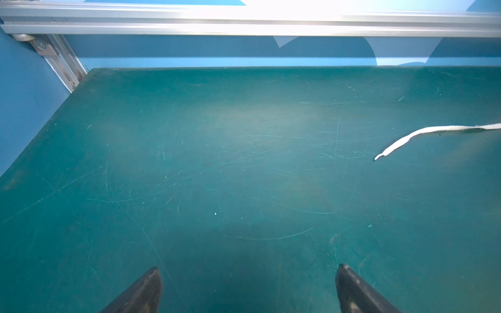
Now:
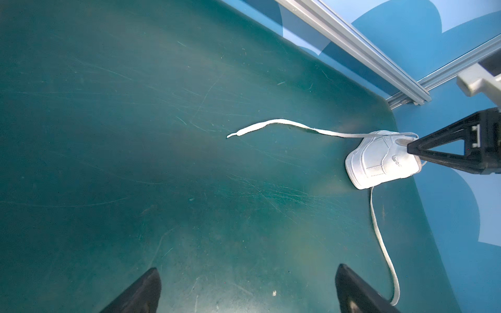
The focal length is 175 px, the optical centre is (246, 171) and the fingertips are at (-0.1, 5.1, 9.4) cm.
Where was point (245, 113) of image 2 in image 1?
[380, 134]
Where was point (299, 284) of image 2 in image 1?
out of view
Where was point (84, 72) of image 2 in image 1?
[254, 141]
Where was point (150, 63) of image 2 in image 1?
[288, 122]
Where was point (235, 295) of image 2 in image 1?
out of view
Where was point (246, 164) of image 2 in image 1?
[411, 181]
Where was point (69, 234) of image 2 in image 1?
[281, 263]
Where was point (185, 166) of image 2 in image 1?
[349, 193]
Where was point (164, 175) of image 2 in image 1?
[334, 204]
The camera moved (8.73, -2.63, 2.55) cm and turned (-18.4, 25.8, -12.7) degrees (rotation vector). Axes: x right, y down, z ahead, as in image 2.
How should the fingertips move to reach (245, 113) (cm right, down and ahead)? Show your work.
Same point in image 1: (380, 134)
Lens distortion: small
Without the rotation = (380, 134) rotated by (18.4, -25.8, 12.7) degrees = (298, 104)
Shift in x = 298 − 245 = 53 px
Pixels from centre = 298 − 246 = 52 px
Depth = (focal length × move right − pixels from centre × move ahead) / shift = (175 × 8.73 − 52 × 2.55) / 53 = (1527.75 − 132.6) / 53 = 1395.15 / 53 = 26.3 cm
Right of the camera ≈ -0.2 cm
Down from the camera ≈ -8.2 cm
Offset = (right, down, depth) − fingertips = (-0.2, -8.2, 26.3) − (-0.1, 5.1, 9.4) = (-0.1, -13.3, 16.9) cm
Between the fingers? no
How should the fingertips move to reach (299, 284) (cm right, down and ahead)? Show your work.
Same point in image 1: out of view, so can't triangulate
Depth by eye ≈ 23.9 cm
Right of the camera ≈ 7.2 cm
Down from the camera ≈ 14.3 cm
Offset = (right, down, depth) − fingertips = (7.2, 14.3, 23.9) − (-0.1, 5.1, 9.4) = (7.3, 9.2, 14.5) cm
Between the fingers? no
